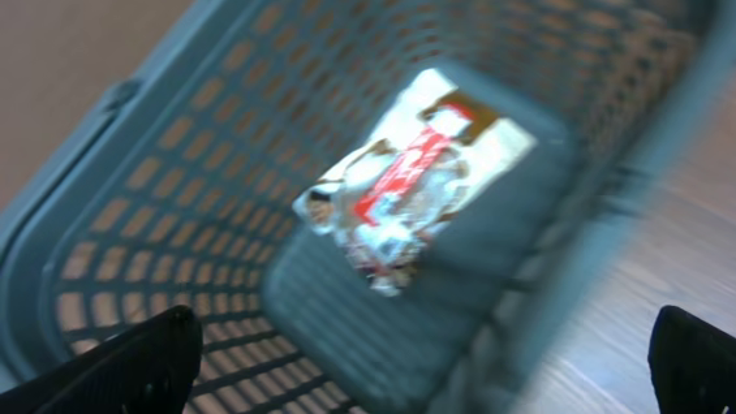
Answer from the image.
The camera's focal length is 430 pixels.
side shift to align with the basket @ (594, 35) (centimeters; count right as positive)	13.7
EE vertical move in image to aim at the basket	up
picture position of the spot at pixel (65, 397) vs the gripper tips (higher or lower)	lower
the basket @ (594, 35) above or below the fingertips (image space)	above
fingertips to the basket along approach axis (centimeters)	27.3
